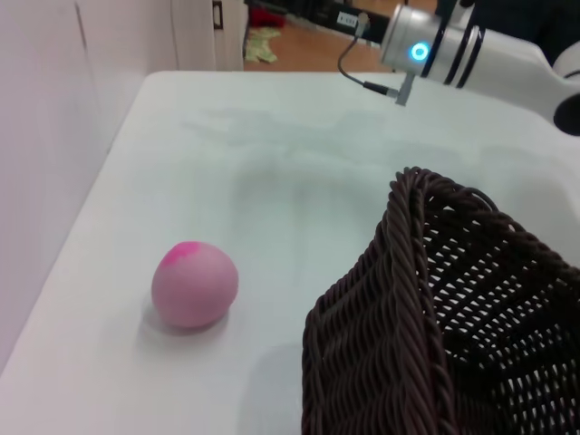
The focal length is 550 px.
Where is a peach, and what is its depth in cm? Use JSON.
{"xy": [192, 284], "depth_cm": 39.7}
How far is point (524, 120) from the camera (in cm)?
72.5
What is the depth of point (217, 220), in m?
0.55
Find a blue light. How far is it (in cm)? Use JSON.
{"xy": [420, 52], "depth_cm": 47.7}
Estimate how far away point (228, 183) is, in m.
0.60
